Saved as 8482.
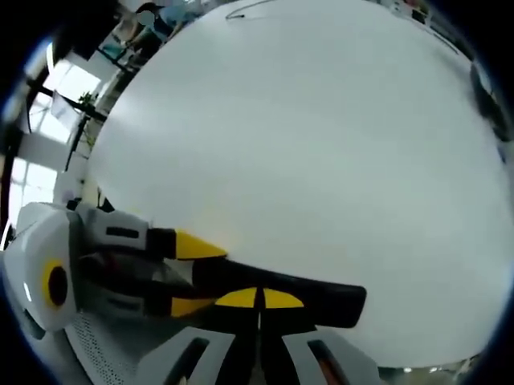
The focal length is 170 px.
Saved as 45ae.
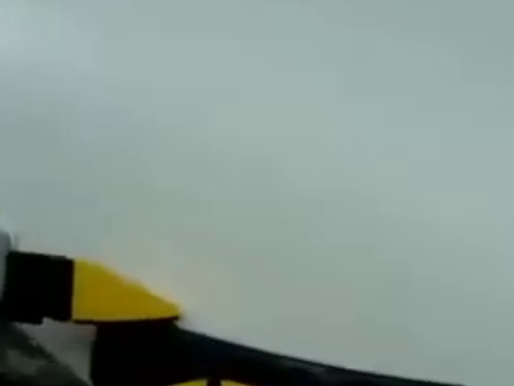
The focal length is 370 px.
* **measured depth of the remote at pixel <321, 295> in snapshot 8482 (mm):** 108
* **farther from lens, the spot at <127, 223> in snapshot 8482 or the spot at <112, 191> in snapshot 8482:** spot at <112, 191> in snapshot 8482
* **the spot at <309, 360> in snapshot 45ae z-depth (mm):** 125
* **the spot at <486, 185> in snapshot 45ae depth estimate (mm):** 137
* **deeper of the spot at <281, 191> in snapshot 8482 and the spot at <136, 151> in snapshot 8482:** spot at <136, 151> in snapshot 8482
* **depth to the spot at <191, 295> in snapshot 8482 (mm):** 125
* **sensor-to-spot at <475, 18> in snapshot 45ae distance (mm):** 155
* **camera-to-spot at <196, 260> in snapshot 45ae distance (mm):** 152
